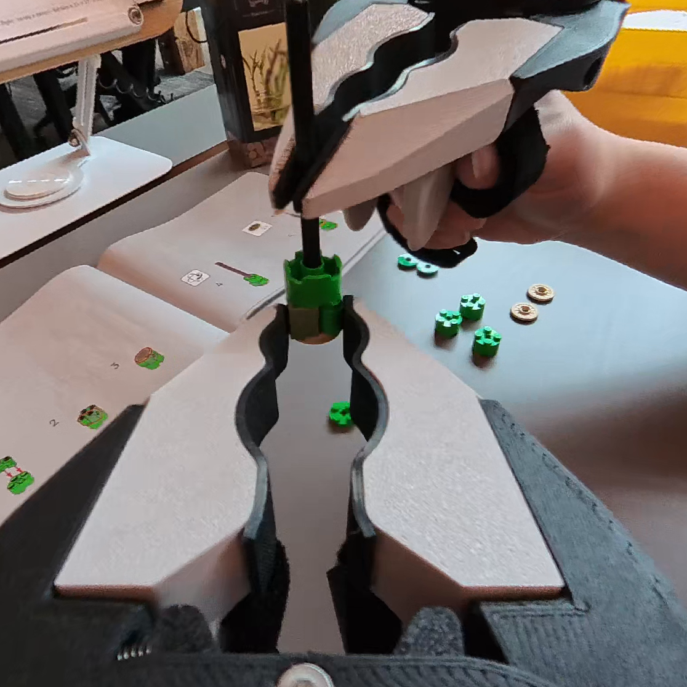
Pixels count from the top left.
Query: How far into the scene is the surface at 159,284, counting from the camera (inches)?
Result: Roughly 14.2 inches.
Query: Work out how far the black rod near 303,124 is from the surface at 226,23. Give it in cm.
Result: Straight line: 39.1 centimeters.
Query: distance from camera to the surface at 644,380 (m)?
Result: Approximately 0.292 meters.
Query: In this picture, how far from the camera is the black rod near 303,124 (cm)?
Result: Somewhere near 11.2 centimeters.
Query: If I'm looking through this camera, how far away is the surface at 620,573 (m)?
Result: 0.067 meters.
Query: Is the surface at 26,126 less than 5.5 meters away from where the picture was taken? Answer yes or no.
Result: Yes.
